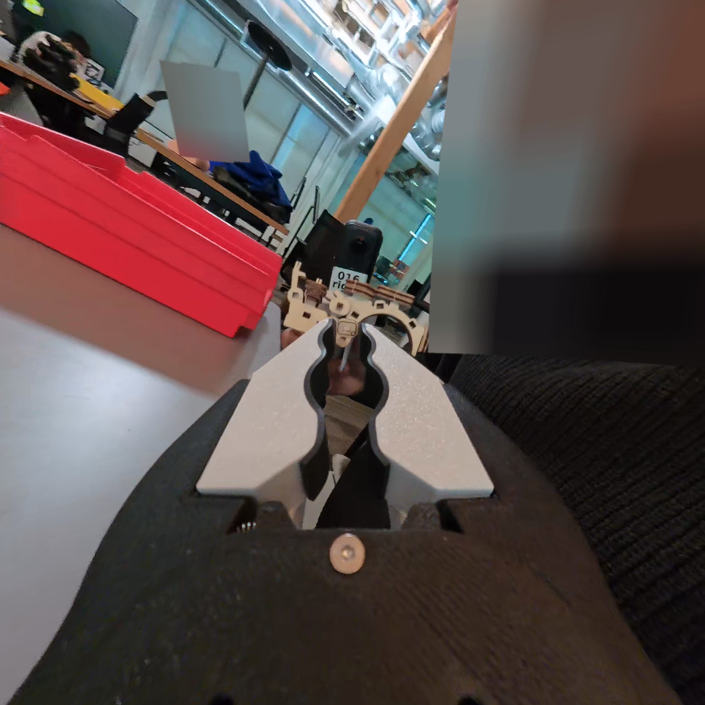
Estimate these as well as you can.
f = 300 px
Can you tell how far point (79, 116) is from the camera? 278.8 cm
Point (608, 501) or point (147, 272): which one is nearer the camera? point (608, 501)
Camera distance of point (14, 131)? 29.8 cm
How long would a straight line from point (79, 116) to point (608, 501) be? 442.5 cm
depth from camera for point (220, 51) 484.5 cm
